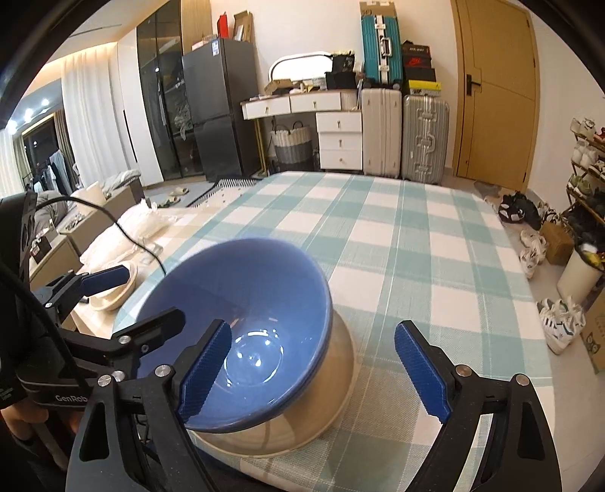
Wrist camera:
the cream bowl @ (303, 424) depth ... 0.19 m
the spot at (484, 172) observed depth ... 2.07 m
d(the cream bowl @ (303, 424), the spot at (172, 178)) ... 3.76 m
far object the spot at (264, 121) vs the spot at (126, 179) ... the spot at (264, 121)
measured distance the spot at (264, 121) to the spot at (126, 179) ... 1.66 m
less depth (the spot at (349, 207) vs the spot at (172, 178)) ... the spot at (349, 207)
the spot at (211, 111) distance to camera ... 2.05 m
